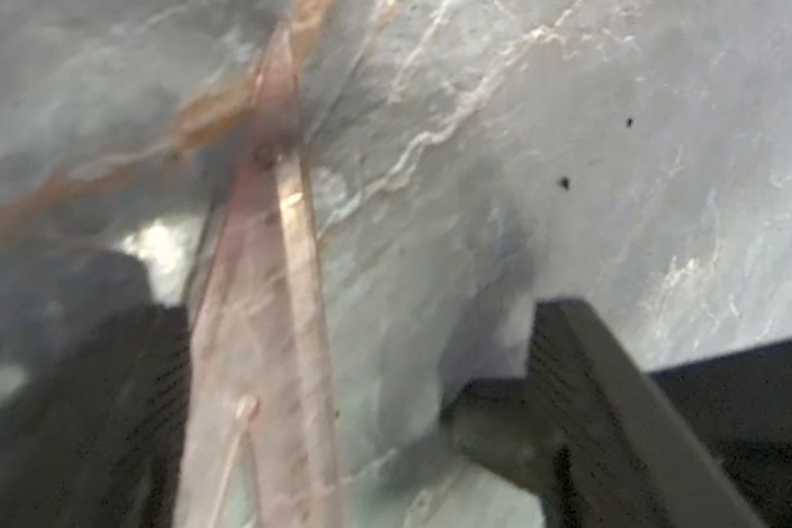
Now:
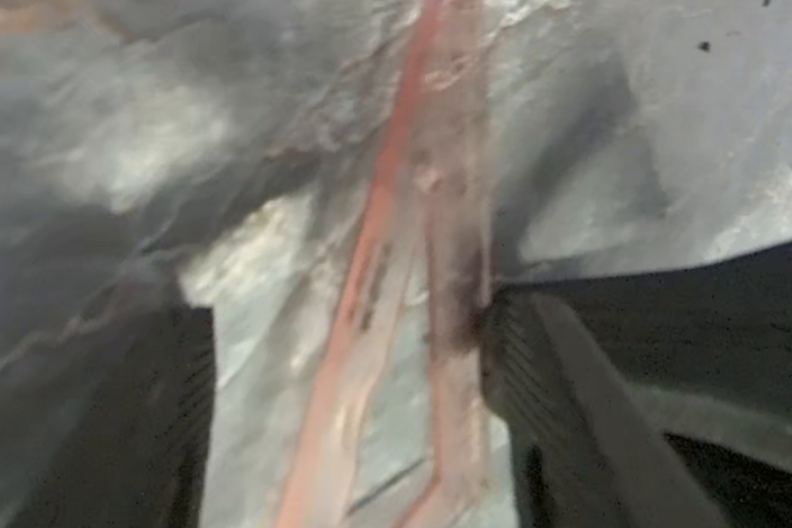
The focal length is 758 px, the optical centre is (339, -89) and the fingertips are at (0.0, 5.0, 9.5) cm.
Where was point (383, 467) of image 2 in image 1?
out of view
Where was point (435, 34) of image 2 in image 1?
[243, 257]
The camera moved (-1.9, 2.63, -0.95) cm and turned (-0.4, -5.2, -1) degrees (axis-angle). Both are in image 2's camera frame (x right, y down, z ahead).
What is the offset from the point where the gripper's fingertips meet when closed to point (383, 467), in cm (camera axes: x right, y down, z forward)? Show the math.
Match in image 1: out of view, so can't triangulate
Estimated depth ≈ 12.4 cm
Right of the camera ≈ 0.7 cm
Down from the camera ≈ 8.5 cm
From the fingertips = (right, down, depth) - fingertips = (0.7, 8.5, 12.4) - (0.0, 5.0, 9.5) = (0.7, 3.5, 2.9) cm
Between the fingers? no
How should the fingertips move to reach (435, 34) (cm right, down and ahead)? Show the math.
Match in image 1: (243, 257)
Lens distortion: small
Corrected for the turn = (243, 257) rotated by (0.4, 5.2, 1) degrees = (307, 247)
Shift in y = 247 - 34 = 213 px
Pixels from centre = 247 - (-89) = 336 px
Depth = (focal length · move down - pixels from centre · move ahead) / shift = (758 · 2.63 - 336 · (-0.95)) / 213 = (1993.54 - (-319.2)) / 213 = 2312.74 / 213 = 10.9 cm
Right of the camera ≈ 1.4 cm
Down from the camera ≈ 1.6 cm
From the fingertips = (right, down, depth) - fingertips = (1.4, 1.6, 10.9) - (0.0, 5.0, 9.5) = (1.4, -3.4, 1.4) cm
Between the fingers? no
